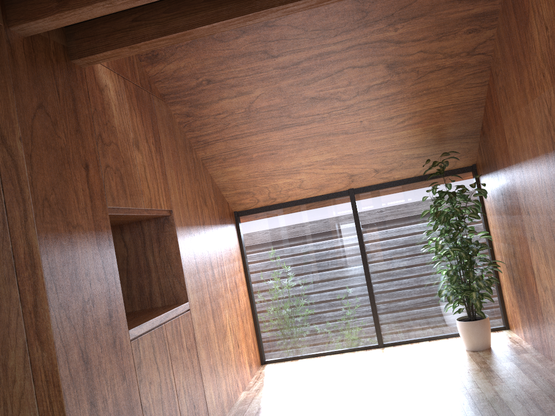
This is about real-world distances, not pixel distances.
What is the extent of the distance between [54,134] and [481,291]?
388 centimetres

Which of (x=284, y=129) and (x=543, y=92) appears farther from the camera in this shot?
(x=284, y=129)

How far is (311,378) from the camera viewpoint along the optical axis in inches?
161

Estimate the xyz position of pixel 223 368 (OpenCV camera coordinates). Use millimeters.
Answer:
(-477, 1219, 3710)

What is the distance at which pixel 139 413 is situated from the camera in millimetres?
2394

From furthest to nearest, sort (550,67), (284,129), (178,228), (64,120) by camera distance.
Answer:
(284,129), (178,228), (550,67), (64,120)

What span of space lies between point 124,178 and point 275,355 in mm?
2778

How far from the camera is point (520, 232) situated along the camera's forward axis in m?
3.59

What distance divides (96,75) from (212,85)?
3.28ft

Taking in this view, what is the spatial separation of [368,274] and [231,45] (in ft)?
8.31

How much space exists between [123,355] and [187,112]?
6.48ft

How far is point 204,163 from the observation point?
4.21 metres

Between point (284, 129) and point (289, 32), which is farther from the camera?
point (284, 129)

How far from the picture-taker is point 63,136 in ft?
7.26

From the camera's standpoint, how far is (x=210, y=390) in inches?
133

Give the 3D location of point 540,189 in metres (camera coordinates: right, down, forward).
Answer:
(1.61, -0.13, 3.03)

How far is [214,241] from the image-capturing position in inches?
161

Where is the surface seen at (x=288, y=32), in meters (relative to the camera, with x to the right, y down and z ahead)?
(0.02, -1.17, 3.15)

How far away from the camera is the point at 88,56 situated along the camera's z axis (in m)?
2.38

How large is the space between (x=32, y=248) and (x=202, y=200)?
6.90ft

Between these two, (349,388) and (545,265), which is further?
(349,388)

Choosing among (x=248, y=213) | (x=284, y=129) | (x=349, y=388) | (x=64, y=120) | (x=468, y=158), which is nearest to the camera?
(x=64, y=120)

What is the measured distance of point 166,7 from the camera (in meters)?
2.31
